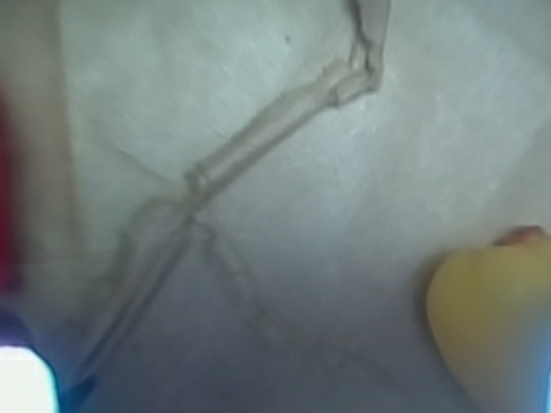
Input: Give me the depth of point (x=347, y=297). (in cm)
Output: 11.7 cm
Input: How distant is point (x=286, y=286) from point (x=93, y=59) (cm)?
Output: 5.2 cm
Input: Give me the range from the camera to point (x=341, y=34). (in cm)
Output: 11.5 cm
